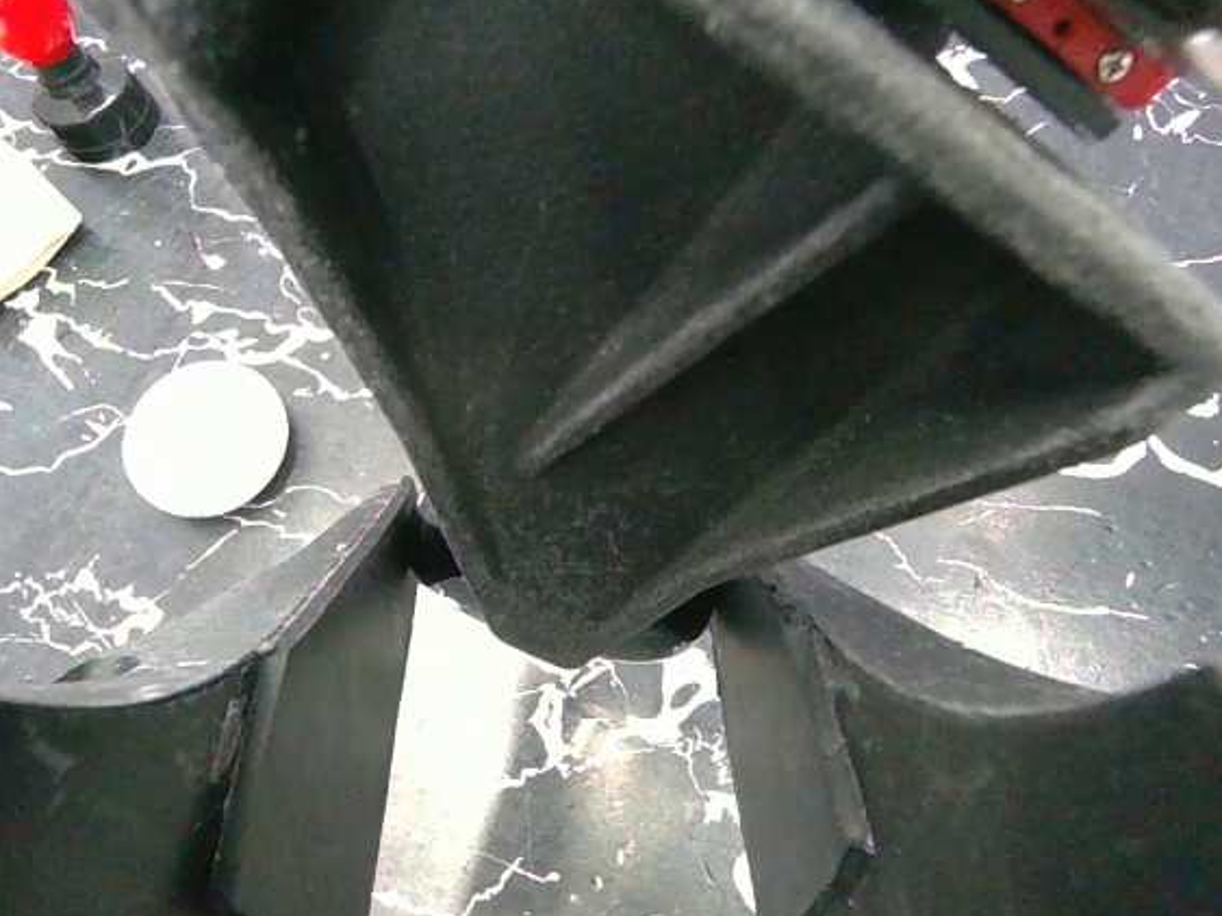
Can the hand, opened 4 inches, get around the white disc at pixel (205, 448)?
Yes.
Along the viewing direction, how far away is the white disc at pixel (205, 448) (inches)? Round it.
10 inches.
